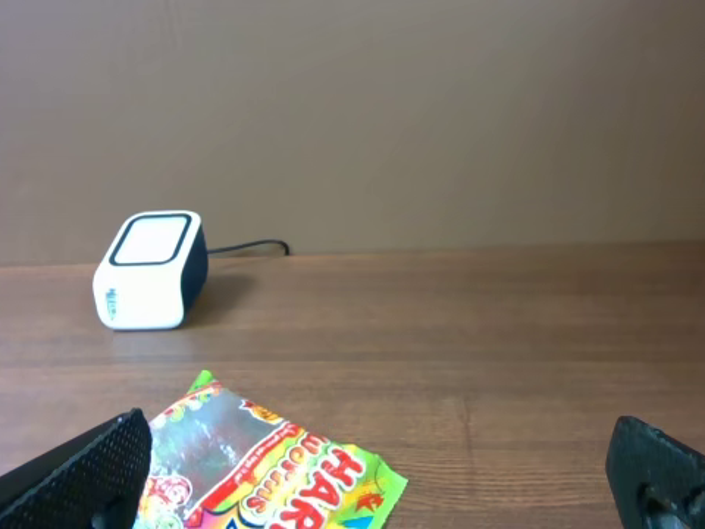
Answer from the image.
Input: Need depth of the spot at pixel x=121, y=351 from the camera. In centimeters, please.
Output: 46.8 cm
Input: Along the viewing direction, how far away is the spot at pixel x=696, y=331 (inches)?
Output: 16.8 in
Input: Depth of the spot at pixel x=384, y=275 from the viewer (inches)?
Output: 22.6 in
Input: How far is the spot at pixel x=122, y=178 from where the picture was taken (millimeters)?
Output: 615 mm
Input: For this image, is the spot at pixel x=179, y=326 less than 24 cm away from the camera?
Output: No
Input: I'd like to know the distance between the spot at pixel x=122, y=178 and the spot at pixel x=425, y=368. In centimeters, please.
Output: 45.3 cm
